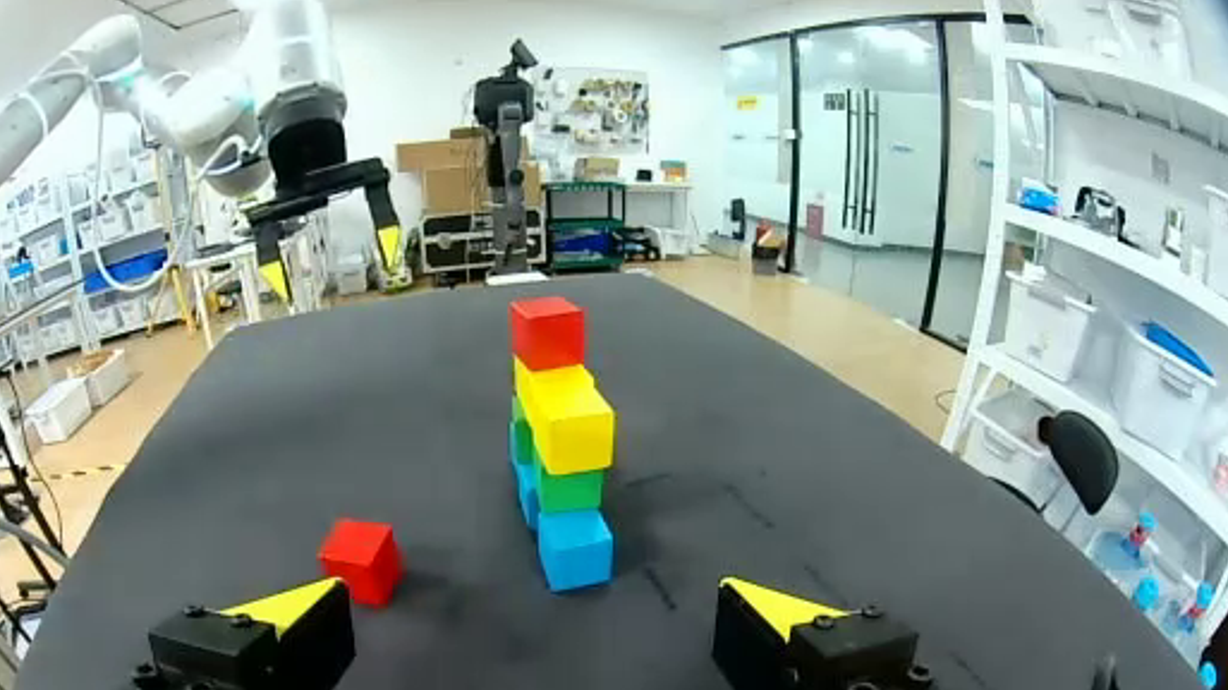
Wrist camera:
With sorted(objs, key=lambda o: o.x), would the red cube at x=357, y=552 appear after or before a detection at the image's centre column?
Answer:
before
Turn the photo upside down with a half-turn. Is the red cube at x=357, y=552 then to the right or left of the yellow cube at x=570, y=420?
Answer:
right
